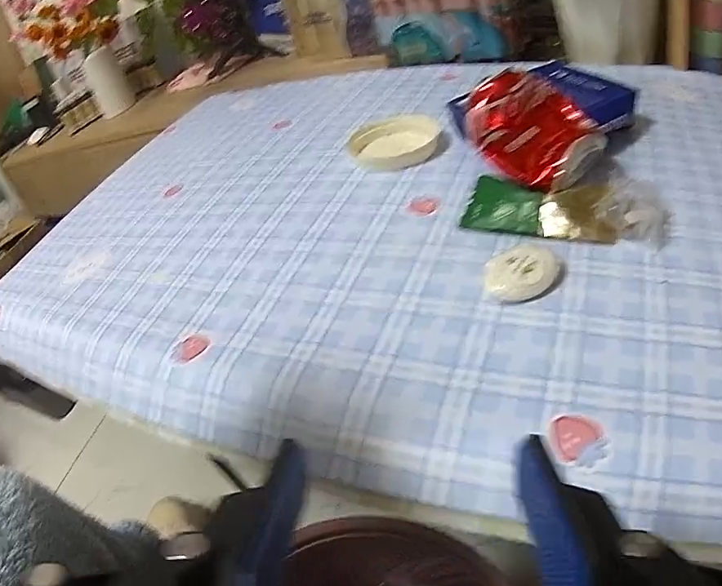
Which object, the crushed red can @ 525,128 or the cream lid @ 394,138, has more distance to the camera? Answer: The cream lid
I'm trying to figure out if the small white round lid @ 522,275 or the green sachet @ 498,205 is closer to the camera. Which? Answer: The small white round lid
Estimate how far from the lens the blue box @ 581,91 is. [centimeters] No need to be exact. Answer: Roughly 41 cm
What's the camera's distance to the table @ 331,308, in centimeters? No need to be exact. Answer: Roughly 34 cm
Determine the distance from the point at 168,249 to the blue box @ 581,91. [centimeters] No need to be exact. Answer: Roughly 42 cm
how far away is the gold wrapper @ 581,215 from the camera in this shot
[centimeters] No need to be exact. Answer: Roughly 32 cm
